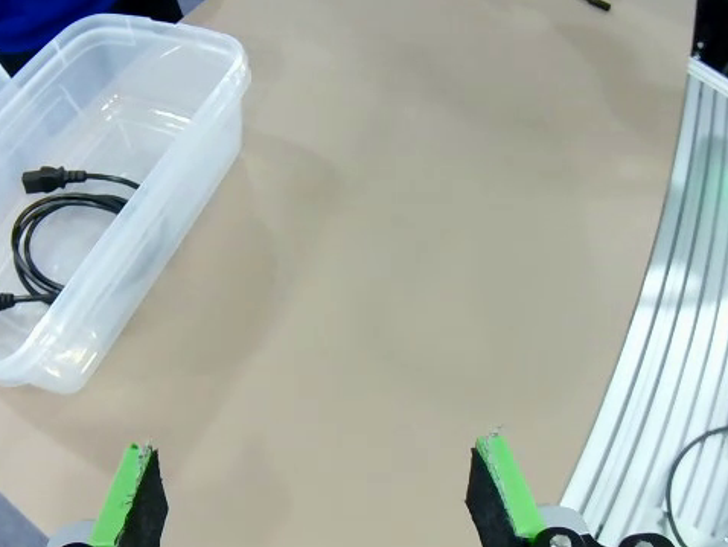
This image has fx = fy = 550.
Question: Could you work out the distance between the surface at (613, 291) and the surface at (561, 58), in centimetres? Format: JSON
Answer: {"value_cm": 31.2}

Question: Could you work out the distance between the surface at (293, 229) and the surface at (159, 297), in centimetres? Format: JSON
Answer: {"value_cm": 12.9}

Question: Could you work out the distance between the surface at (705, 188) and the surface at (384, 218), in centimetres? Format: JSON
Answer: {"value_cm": 56.5}

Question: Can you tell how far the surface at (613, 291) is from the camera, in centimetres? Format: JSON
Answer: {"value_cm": 46.4}

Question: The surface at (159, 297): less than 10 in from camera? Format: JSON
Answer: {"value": false}

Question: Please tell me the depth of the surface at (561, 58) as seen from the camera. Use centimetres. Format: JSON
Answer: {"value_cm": 61.1}

